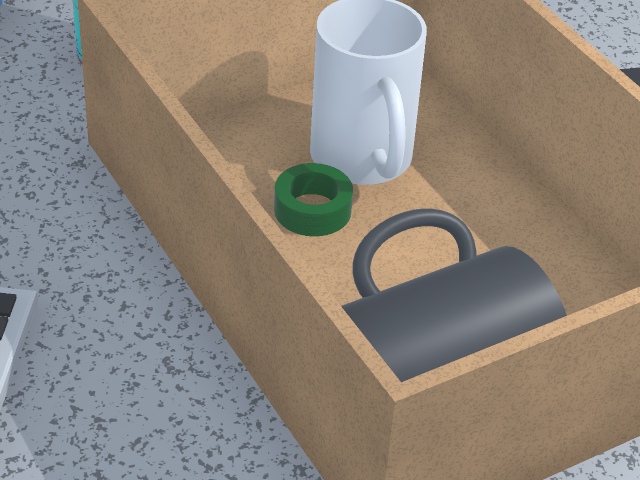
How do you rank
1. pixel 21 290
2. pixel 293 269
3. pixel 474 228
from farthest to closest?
pixel 474 228
pixel 21 290
pixel 293 269

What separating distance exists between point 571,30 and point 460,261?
0.187 m

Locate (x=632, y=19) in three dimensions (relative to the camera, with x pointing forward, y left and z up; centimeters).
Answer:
(114.7, -24.2, 17.1)

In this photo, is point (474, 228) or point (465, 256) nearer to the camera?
point (465, 256)

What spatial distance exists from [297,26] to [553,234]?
23.1 cm

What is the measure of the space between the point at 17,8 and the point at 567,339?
0.570 metres

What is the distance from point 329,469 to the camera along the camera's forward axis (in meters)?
0.789

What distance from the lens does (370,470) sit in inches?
29.07

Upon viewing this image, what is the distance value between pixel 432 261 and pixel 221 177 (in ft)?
0.610

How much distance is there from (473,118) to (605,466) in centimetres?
31.0

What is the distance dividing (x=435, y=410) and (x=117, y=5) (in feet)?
1.217

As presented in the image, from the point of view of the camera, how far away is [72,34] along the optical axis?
3.600 ft

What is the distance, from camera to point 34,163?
98.6 cm

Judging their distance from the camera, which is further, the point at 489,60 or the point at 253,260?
the point at 489,60

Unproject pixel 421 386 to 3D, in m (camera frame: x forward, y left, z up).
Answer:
(0.694, -0.048, -0.069)

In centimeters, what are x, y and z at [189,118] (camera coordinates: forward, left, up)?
(83.5, 7.4, 6.9)

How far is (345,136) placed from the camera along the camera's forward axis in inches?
37.67

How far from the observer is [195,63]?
3.272 ft

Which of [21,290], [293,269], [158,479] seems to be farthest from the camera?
[21,290]

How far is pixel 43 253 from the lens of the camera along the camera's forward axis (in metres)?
0.922

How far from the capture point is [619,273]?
0.929m

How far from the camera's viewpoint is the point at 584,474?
81.3 centimetres
